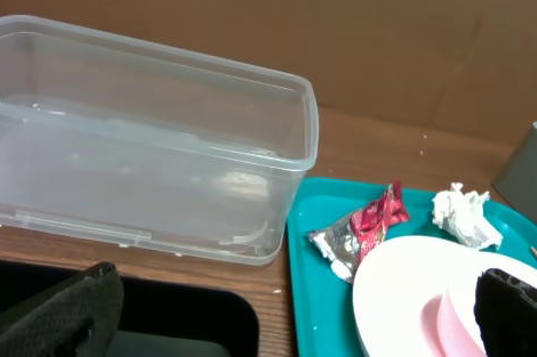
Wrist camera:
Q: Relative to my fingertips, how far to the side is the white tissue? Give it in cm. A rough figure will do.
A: Right by 16 cm.
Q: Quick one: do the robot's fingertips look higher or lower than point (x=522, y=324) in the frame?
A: Higher.
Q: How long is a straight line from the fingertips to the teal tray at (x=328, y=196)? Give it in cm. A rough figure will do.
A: Approximately 32 cm.
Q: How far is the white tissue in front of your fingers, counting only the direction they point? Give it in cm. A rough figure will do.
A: Approximately 23 cm.
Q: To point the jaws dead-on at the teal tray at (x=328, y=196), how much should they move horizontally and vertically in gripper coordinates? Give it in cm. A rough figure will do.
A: Right by 3 cm, down by 15 cm.
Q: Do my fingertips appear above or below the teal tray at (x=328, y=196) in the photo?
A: Below.
